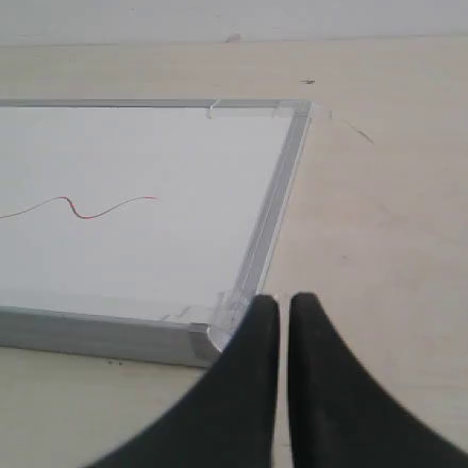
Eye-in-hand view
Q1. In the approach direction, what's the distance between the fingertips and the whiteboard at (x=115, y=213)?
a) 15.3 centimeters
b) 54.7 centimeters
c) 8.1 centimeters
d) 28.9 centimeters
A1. d

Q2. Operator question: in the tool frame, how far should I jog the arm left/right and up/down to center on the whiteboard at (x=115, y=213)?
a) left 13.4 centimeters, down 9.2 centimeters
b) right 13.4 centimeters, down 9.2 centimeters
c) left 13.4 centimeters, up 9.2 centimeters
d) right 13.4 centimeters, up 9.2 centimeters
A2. a

